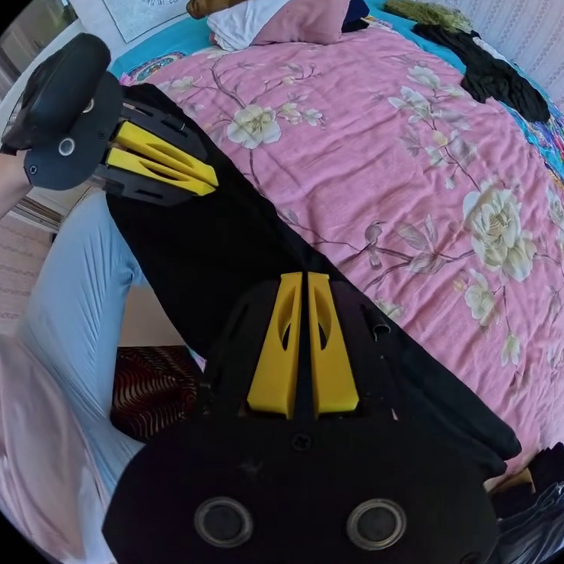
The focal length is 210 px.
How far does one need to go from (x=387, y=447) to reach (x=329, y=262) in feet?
0.878

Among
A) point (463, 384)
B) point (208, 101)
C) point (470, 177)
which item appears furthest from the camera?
point (208, 101)

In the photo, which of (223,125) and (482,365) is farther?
(223,125)

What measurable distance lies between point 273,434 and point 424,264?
0.326m

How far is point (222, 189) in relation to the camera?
1.053 ft

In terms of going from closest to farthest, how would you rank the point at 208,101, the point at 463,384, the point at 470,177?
the point at 463,384 → the point at 470,177 → the point at 208,101

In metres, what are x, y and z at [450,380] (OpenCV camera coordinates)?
(0.244, 0.149, 0.233)

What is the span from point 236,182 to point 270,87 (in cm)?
27.7

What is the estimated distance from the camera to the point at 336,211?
308 mm

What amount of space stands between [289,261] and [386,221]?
0.165 meters

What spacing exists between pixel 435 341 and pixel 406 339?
0.057m

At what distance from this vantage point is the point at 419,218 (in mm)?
295

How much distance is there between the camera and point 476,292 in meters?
0.258

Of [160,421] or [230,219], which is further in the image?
[160,421]

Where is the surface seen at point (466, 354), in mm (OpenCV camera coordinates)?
(283, 117, 242)

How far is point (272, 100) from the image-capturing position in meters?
0.353

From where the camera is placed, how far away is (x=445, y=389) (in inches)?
9.01

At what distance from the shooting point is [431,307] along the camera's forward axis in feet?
0.880

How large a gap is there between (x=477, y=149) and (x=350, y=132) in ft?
1.038

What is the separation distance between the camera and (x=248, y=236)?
0.307 metres

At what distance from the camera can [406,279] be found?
0.925 feet

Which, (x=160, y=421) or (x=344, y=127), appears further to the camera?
(x=160, y=421)
